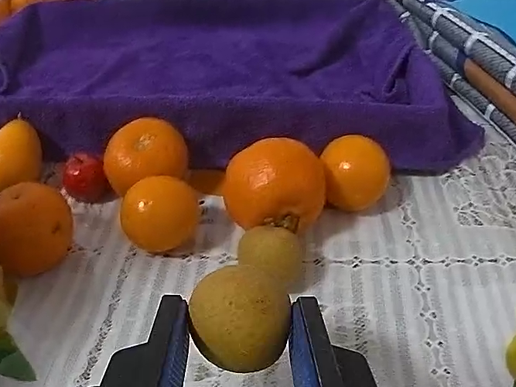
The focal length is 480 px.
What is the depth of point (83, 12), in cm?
40.2
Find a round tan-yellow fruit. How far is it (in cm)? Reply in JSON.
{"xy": [236, 306], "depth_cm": 10.8}
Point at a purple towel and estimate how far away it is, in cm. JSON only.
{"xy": [236, 69], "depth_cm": 33.2}
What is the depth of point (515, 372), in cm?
14.2
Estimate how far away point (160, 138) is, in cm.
21.6
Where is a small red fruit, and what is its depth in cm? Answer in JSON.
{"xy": [85, 181], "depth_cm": 22.2}
